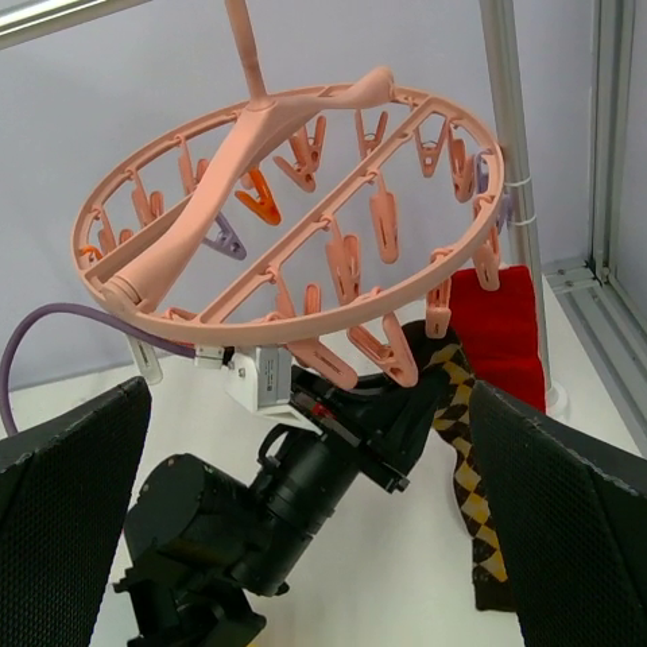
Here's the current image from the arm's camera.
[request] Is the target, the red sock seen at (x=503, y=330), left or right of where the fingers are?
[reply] right
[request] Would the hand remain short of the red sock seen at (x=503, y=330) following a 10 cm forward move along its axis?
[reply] yes
